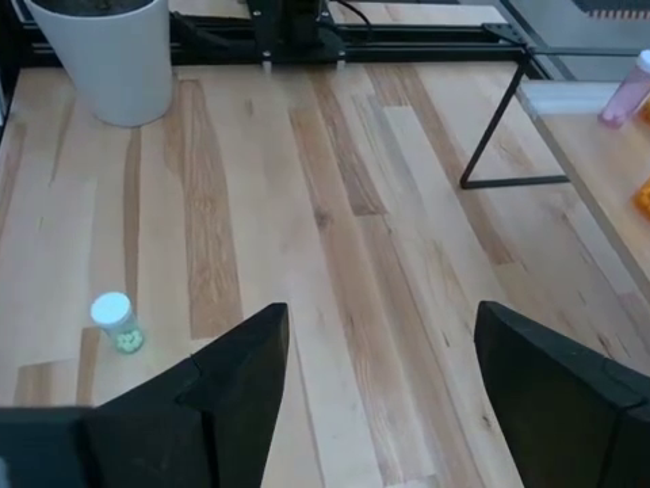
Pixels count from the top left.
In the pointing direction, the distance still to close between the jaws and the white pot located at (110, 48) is 36.5 cm.
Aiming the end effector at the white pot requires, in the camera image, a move up.
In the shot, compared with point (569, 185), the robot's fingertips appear lower.
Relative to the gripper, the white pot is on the left.
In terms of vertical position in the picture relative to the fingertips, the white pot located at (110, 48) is further up.
